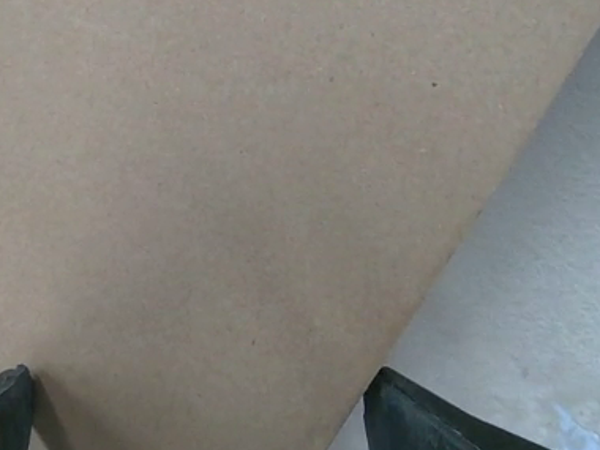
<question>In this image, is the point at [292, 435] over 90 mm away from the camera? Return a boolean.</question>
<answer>true</answer>
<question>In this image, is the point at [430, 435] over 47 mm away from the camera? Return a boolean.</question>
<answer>true</answer>
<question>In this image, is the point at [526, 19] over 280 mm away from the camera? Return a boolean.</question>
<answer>false</answer>
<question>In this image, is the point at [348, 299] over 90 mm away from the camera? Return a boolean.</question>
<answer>true</answer>
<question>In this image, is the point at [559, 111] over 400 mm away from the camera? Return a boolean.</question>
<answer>false</answer>
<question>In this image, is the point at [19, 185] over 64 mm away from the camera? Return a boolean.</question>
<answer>true</answer>
